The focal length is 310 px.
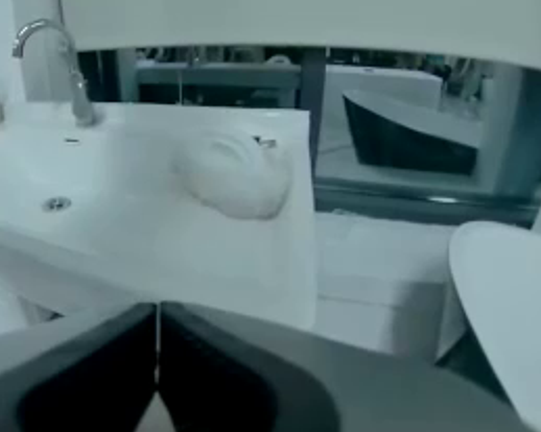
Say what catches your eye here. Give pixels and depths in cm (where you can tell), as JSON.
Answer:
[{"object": "tap", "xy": [82, 107], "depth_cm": 56.2}, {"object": "white washbasin cabinet", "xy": [120, 203]}]

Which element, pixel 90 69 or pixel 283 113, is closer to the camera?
pixel 283 113

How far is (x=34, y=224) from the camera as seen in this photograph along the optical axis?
20.28 inches

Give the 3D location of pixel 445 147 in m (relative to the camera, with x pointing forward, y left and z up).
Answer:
(1.272, -0.720, 0.245)

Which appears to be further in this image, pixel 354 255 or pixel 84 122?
pixel 354 255

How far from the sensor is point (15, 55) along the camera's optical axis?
420 millimetres

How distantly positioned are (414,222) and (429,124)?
56.8 centimetres

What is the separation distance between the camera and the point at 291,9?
656 mm

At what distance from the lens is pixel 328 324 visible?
768 millimetres

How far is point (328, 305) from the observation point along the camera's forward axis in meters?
0.797

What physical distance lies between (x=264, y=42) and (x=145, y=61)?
2.771 feet

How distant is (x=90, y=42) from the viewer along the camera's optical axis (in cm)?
71.0

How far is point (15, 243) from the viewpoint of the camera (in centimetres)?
25.3

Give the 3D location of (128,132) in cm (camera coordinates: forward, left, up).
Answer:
(60.4, 29.6, 17.3)

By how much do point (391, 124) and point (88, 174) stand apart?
121.2cm

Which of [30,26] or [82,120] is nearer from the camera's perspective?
[30,26]

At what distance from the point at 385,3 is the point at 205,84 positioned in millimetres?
856

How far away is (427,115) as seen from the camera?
143.6 centimetres
